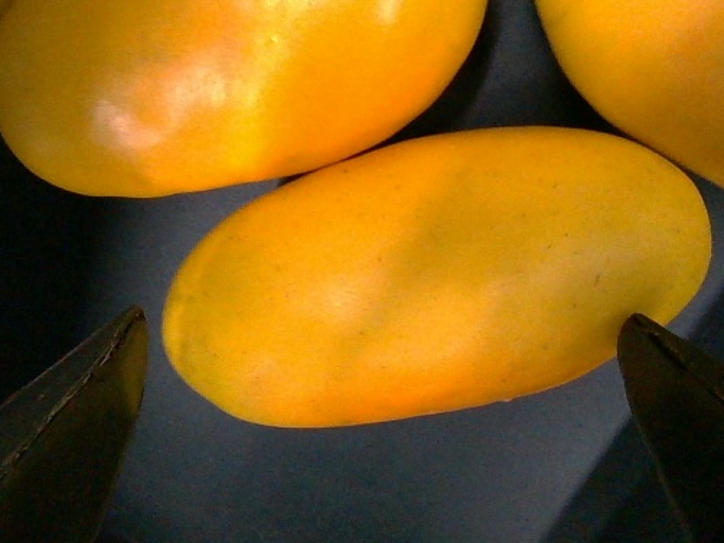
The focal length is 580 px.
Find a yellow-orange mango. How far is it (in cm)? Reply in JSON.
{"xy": [436, 275], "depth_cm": 9.9}
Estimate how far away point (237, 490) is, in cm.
18.9
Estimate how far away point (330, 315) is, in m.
0.101
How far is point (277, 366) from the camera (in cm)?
10.5
